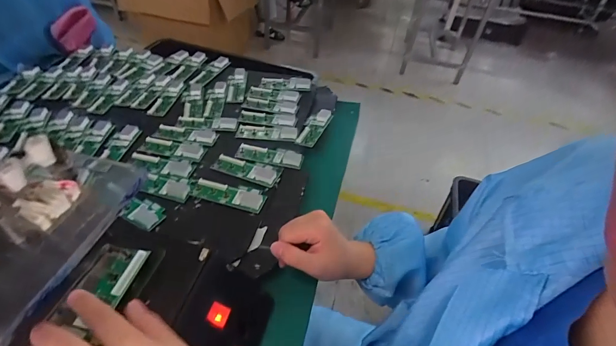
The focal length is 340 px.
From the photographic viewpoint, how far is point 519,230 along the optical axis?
0.709ft

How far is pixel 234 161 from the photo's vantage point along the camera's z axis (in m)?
0.499

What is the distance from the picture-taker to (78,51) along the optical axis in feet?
2.319

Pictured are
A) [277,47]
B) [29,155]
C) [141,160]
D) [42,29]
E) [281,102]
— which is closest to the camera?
[29,155]

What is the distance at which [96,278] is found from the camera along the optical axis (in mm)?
291

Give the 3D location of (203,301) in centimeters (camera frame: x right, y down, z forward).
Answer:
(-10.3, 12.7, 33.1)

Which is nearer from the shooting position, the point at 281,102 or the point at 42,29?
the point at 281,102

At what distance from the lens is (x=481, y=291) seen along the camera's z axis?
0.209 metres

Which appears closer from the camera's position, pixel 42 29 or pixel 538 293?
pixel 538 293

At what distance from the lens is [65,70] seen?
666mm

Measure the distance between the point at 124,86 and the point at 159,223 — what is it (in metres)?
0.350

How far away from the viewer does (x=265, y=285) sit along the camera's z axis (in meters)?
0.377

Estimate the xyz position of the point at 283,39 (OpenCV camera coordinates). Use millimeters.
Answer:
(-196, -1055, 2660)

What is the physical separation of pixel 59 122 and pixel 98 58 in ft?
0.722

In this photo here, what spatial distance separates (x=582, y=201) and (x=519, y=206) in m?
0.036

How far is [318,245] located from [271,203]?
11.1 centimetres

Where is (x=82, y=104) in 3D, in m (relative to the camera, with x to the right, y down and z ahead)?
(-0.394, -0.121, 0.588)

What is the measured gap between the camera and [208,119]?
56.9 cm

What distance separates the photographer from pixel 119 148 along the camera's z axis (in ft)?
1.681

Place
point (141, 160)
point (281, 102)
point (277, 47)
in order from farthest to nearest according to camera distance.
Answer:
1. point (277, 47)
2. point (281, 102)
3. point (141, 160)

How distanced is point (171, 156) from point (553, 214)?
1.530 feet

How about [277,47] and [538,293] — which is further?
[277,47]

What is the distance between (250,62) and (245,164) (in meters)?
0.725
